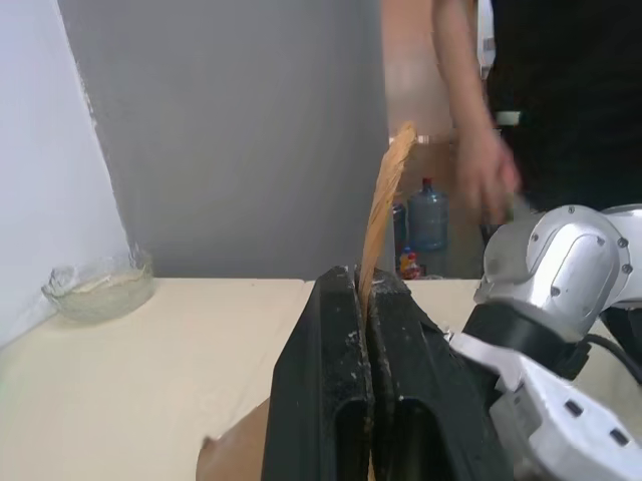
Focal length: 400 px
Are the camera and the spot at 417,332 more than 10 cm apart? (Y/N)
N
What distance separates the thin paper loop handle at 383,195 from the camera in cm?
Measured from the camera, the thin paper loop handle at 383,195 is 7.9 cm away.
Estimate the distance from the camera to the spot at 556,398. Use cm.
The z-distance from the camera to the spot at 556,398 is 15.3 cm.
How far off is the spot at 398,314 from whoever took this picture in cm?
In camera coordinates, the spot at 398,314 has a depth of 7.1 cm.
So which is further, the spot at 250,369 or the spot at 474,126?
Between the spot at 250,369 and the spot at 474,126, the one lying at greater depth is the spot at 474,126.
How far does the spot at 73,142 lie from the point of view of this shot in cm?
The camera is separated from the spot at 73,142 by 68.0 cm.
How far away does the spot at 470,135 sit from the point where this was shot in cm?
From the lens, the spot at 470,135 is about 61.0 cm away.
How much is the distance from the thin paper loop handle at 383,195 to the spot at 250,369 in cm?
The segment joining the thin paper loop handle at 383,195 and the spot at 250,369 has a length of 41.7 cm.
